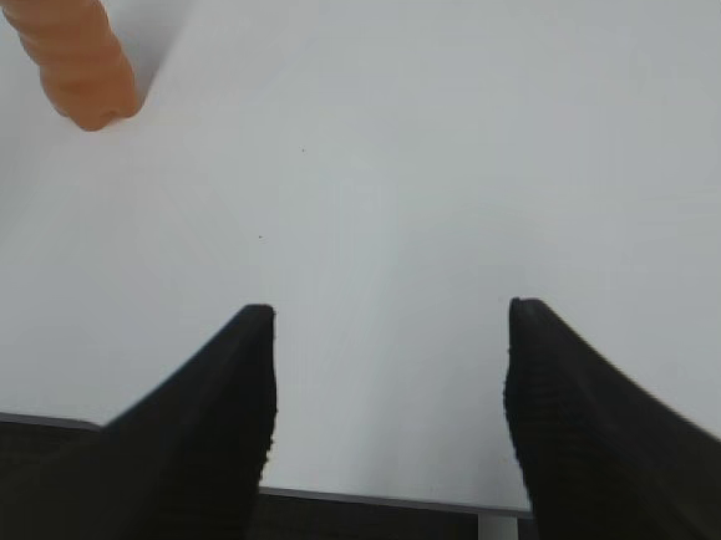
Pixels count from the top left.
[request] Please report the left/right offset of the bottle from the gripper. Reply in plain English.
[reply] 8.0 inches left, roughly.
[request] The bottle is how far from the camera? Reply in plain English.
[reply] About 14.7 inches.
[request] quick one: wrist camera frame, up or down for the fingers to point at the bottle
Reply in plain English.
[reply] Move the hand up.
